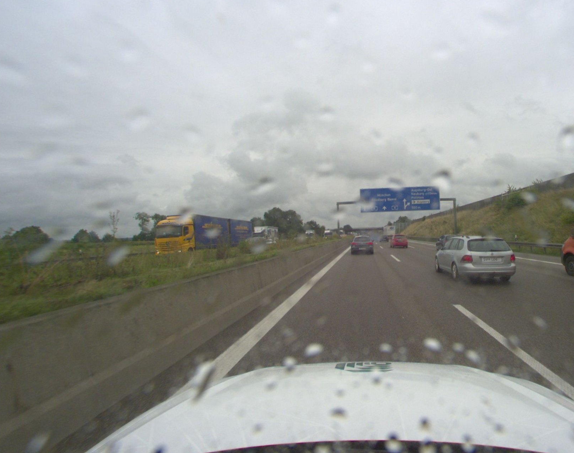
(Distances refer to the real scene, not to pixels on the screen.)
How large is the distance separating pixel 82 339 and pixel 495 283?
32.2ft

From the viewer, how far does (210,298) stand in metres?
5.79

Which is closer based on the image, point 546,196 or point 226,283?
point 226,283

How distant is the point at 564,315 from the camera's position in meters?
5.28

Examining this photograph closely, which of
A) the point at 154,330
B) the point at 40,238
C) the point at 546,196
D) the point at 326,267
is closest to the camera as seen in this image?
the point at 154,330

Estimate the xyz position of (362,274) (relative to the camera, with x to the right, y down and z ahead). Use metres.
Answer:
(2.88, 1.79, 12.57)

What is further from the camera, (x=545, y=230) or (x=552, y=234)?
(x=545, y=230)

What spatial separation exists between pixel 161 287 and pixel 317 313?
3026 mm

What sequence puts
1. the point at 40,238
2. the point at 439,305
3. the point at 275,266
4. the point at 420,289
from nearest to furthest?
the point at 40,238 → the point at 439,305 → the point at 420,289 → the point at 275,266

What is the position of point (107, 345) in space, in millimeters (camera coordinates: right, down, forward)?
(-1629, 1115, 3670)

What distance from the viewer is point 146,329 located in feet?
13.8

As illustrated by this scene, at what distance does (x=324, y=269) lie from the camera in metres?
15.0

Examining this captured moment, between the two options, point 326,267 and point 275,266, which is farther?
point 326,267

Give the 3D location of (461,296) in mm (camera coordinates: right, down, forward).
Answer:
(4209, 1665, 7571)

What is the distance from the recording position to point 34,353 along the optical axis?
3.00 meters

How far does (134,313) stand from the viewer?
4.09 metres

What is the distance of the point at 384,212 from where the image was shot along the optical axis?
58.8m

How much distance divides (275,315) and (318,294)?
2388 millimetres

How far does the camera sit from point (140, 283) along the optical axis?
5216mm

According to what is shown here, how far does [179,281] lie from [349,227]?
2228 inches

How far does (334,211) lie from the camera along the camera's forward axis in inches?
2387

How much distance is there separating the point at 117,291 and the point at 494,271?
8.05 metres

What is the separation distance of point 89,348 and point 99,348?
0.14m
